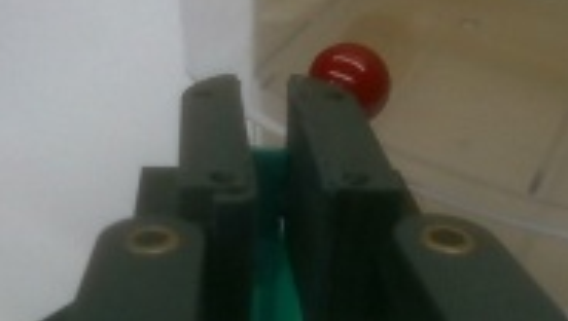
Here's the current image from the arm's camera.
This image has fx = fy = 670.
From the look of it, the surface at x=91, y=72 is 373mm from the camera.
Measured point to point, the surface at x=359, y=23 and the surface at x=91, y=72 are 267mm apart.
Between the surface at x=208, y=155 and the surface at x=359, y=23, the greater distance from the camera belongs to the surface at x=359, y=23.
From the lens, the surface at x=436, y=103 is about 143mm away.
The surface at x=87, y=223 lies at a distance from the surface at x=436, y=103 of about 197mm.
Looking through the camera, the surface at x=1, y=87 is about 362mm away.
From the camera's viewpoint, the farther of the surface at x=223, y=128 and the surface at x=87, y=223 is the surface at x=87, y=223.
The straight-line distance between the surface at x=1, y=87 and the surface at x=208, y=155 is 317mm.
